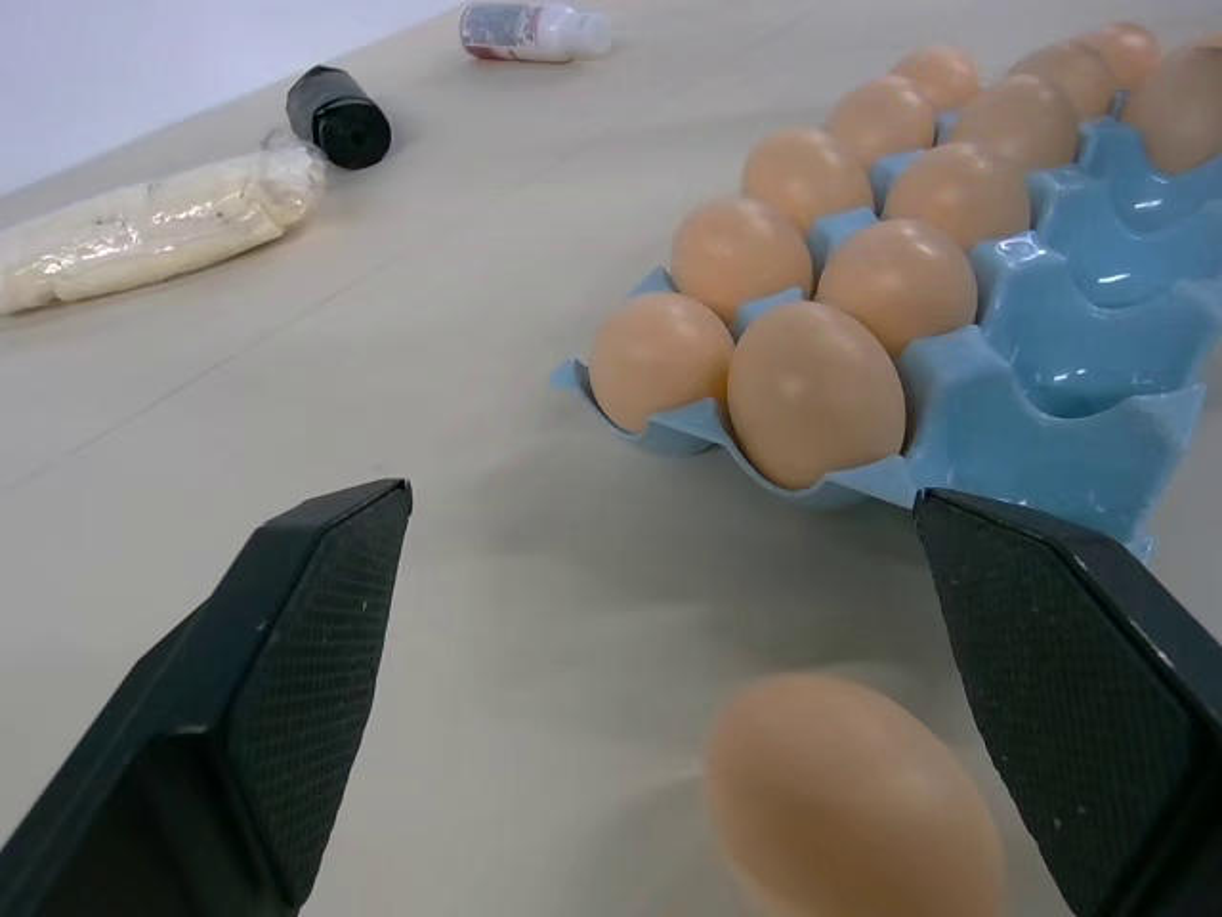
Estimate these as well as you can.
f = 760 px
1. How wide is the egg at (816,392), for grasping purposes (centimetres)? Digits only.
3.8
2. Estimate depth: the egg at (816,392). In centimetres, please. Digits only.
16.5
